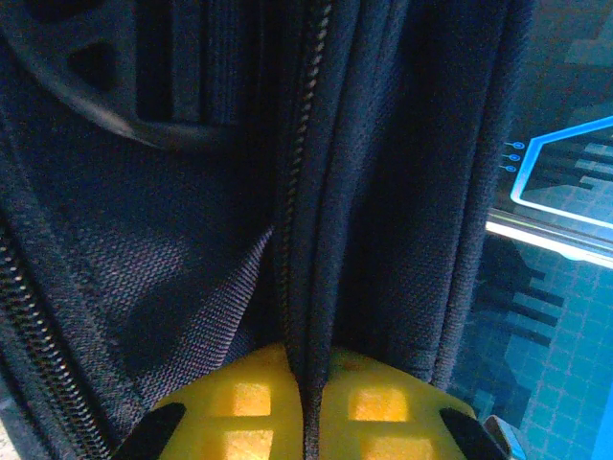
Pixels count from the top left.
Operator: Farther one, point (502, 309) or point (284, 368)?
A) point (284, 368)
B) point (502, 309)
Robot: B) point (502, 309)
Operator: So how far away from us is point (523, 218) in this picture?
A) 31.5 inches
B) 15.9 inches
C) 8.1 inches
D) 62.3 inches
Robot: A) 31.5 inches
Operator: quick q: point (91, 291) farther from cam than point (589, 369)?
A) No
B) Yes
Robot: A) No
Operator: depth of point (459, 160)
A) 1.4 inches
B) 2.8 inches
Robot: B) 2.8 inches
